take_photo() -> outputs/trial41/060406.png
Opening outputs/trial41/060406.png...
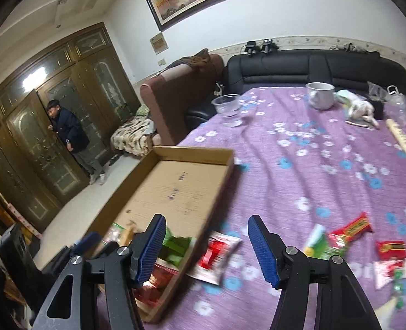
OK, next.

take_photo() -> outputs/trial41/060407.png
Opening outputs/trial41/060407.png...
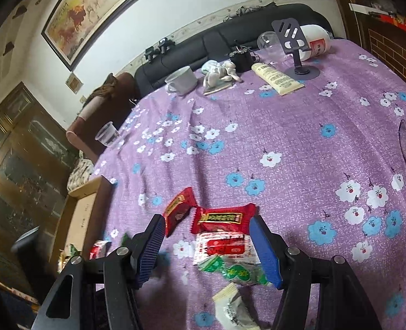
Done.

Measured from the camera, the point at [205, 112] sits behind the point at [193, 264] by 0.18 m.
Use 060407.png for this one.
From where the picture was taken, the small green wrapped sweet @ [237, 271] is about 0.12 m away.
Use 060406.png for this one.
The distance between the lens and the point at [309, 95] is 0.39 m.
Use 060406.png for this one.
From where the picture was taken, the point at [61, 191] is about 2.12 m away.
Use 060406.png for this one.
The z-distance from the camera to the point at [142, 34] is 1.98 m.
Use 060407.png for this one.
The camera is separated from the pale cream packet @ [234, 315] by 0.10 m.
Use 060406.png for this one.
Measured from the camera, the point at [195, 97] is 1.48 m away.
